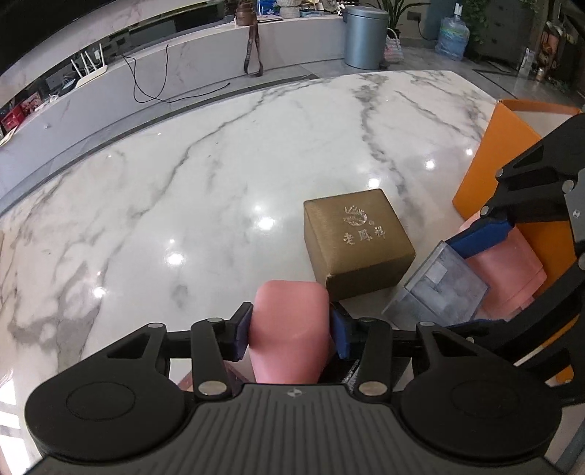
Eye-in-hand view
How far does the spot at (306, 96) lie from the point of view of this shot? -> 34.4 centimeters.
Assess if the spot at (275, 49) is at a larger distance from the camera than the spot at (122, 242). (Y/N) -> Y.
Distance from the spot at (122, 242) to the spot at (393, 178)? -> 26.4 centimeters.
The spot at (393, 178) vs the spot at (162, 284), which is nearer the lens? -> The spot at (162, 284).
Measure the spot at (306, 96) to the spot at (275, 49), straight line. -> 127.3 centimeters.
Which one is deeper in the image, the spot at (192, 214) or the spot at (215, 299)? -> The spot at (192, 214).
